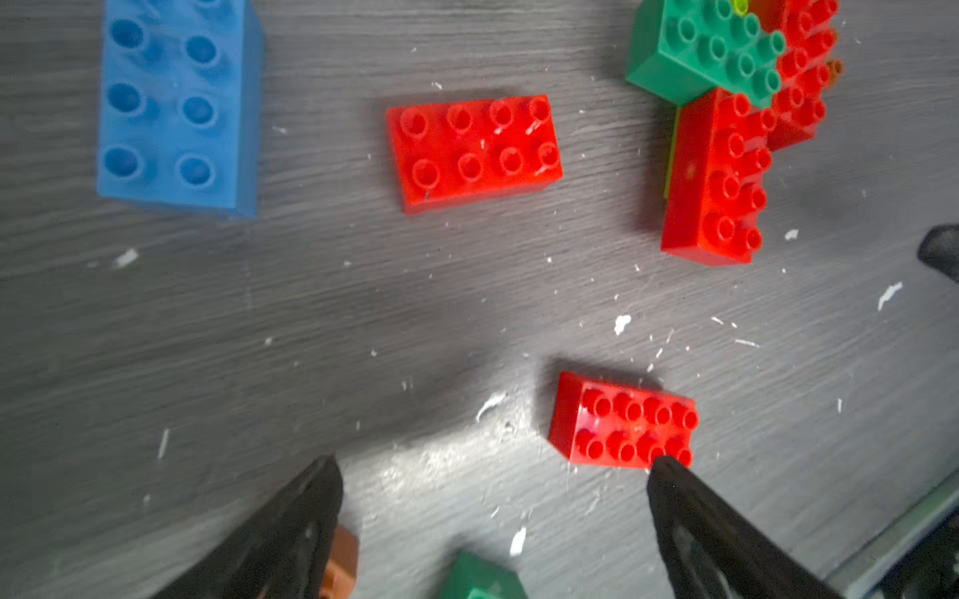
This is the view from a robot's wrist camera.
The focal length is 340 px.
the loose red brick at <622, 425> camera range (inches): 5.7
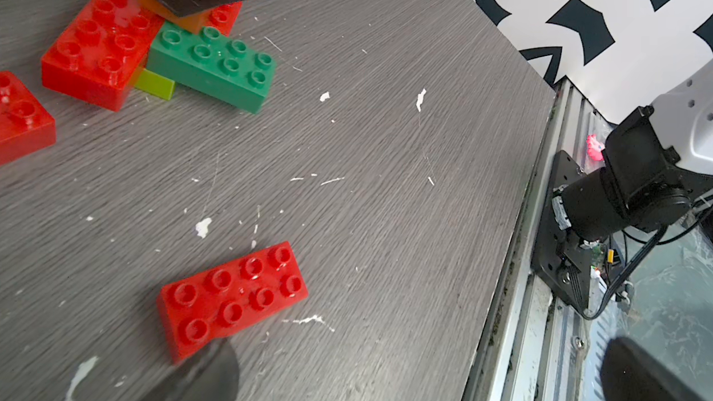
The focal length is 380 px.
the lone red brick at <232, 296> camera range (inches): 7.4
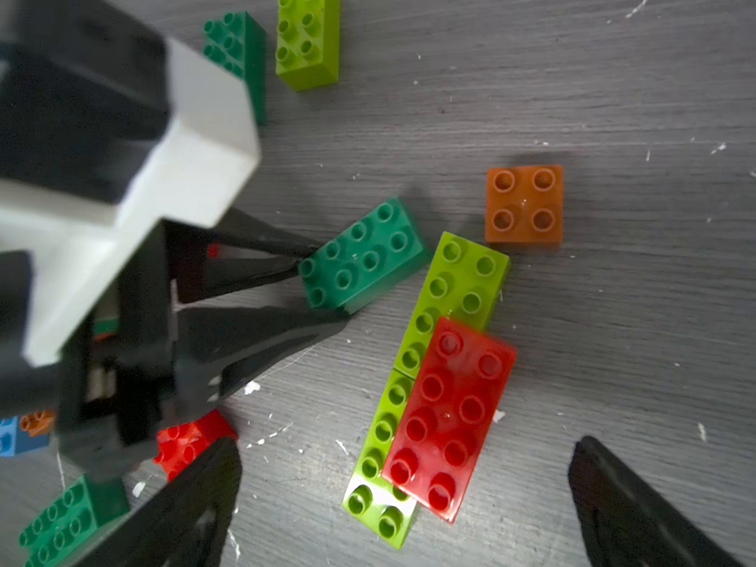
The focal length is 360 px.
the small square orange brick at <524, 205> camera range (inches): 6.2
